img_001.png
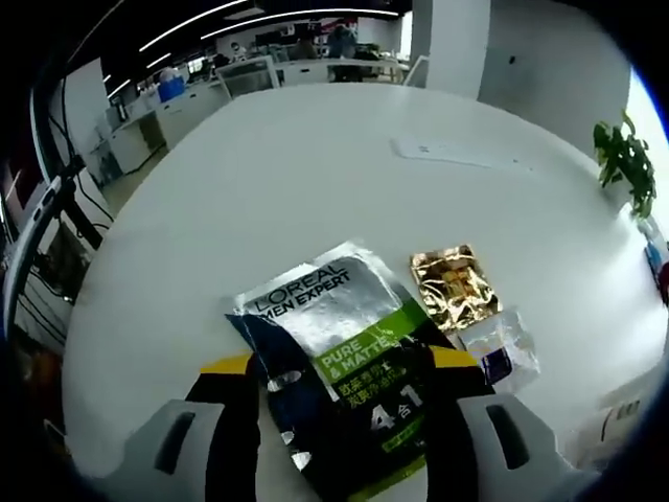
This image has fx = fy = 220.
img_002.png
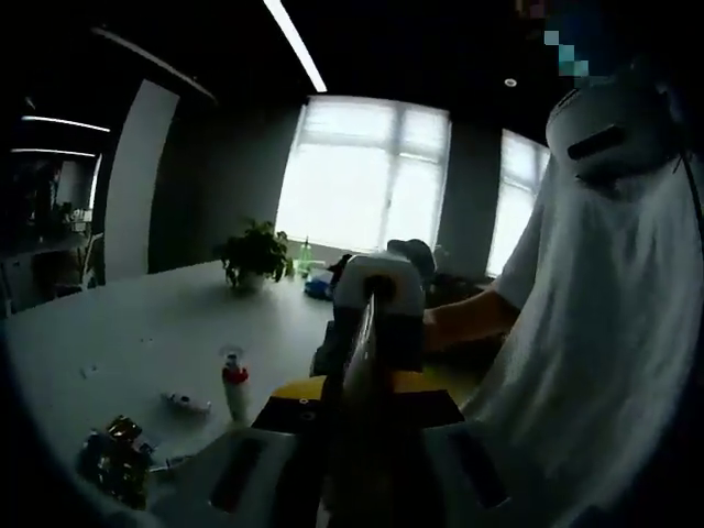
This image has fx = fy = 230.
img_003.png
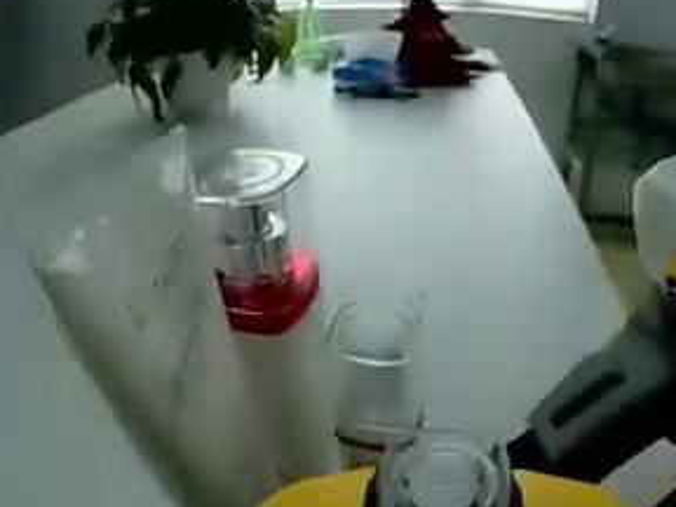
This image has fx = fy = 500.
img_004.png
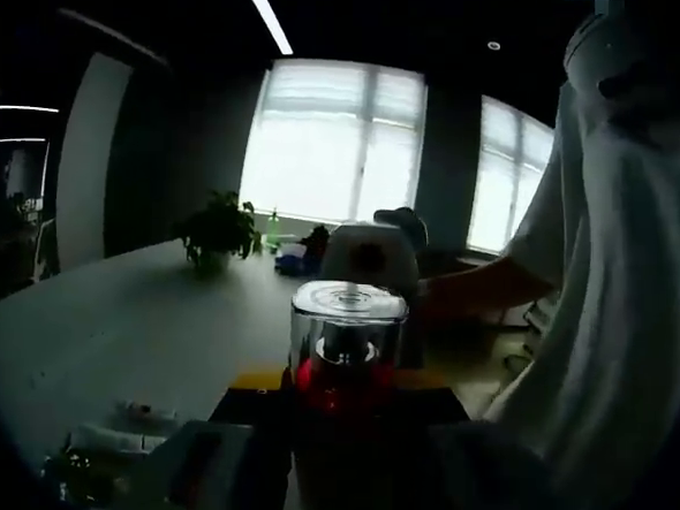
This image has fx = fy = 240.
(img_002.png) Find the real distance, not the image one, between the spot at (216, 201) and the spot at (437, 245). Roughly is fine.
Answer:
274 centimeters
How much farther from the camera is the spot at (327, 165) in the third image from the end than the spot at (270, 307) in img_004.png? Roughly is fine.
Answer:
173 centimeters
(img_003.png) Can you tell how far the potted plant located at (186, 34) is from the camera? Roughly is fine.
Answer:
77 centimeters
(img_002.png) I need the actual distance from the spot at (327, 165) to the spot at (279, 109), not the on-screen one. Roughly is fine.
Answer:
103 centimeters
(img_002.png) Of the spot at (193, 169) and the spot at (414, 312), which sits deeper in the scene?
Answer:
the spot at (193, 169)
